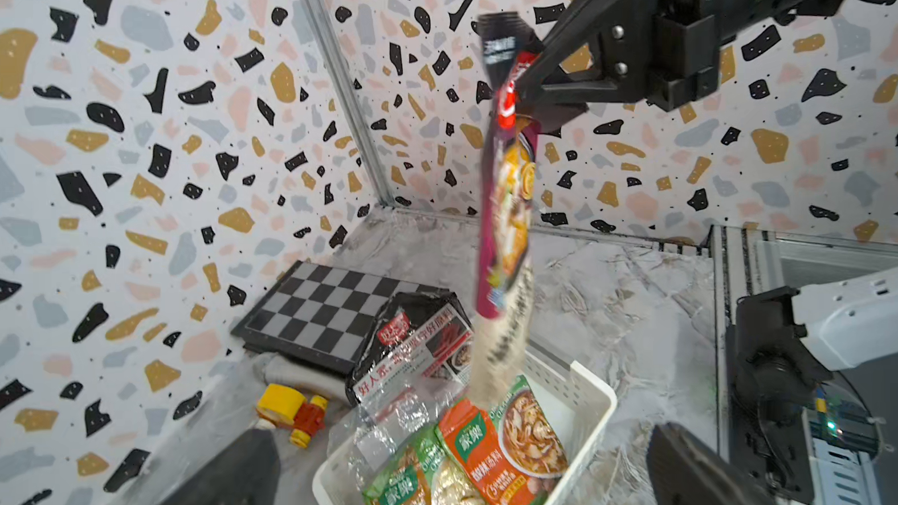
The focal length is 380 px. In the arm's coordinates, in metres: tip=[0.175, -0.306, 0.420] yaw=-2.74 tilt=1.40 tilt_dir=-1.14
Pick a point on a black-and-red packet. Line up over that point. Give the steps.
Black-and-red packet: at (506, 203)
Where the gripper would land: below the image
Offset right in the image: about 0.019 m
Offset up in the image: about 0.156 m
Image right, in the arm's axes = (cos(yaw), sin(yaw)) = (cos(-2.74), sin(-2.74)) = (-0.920, -0.391)
Image up, in the arm's axes = (-sin(yaw), cos(yaw)) = (0.391, -0.920)
Move = offset right * image right + offset up * image up = 0.019 * (-0.920, -0.391) + 0.156 * (0.391, -0.920) = (0.044, -0.151) m
New position = tip + move = (0.175, -0.306) + (0.044, -0.151) = (0.219, -0.457) m
Length of the move = sqrt(0.044^2 + (-0.151)^2) = 0.157 m
Lined up before moving (within 0.02 m)? 0.157 >= 0.02, so no
